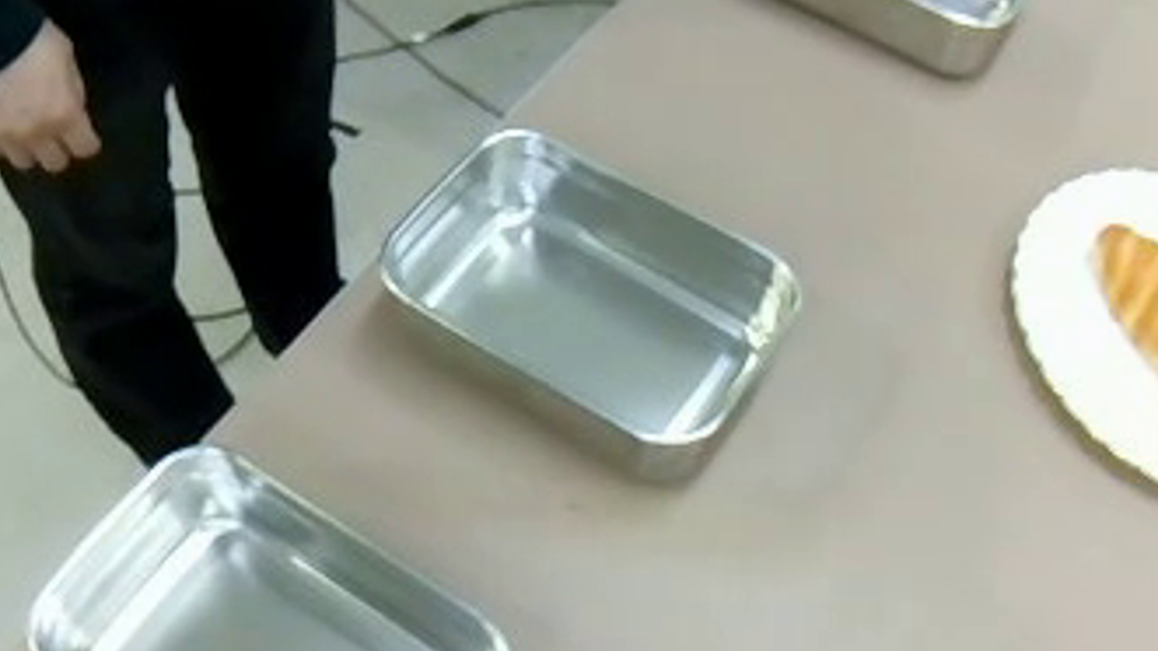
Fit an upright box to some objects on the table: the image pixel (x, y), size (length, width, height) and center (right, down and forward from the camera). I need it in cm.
silver metal tray: [634, 323]; [18.6, 14.3, 5.2]; [0.1, -0.8, 63.1] cm

